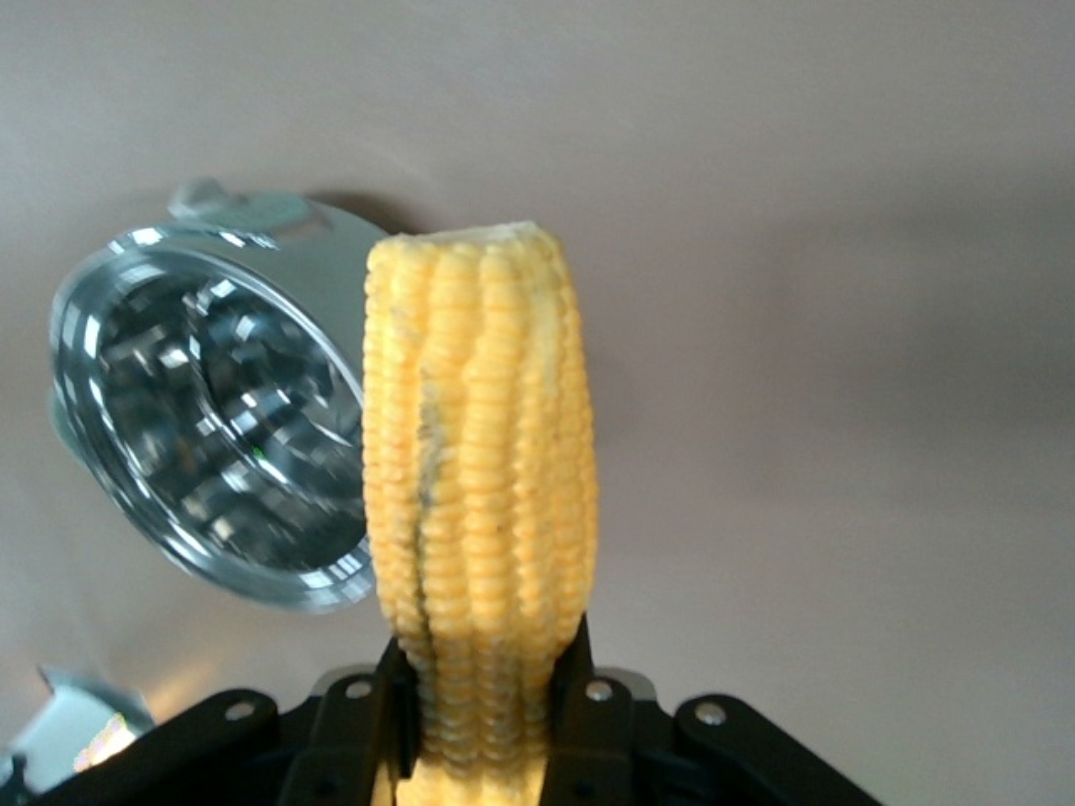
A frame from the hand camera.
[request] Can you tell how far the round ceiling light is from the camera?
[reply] about 432 mm
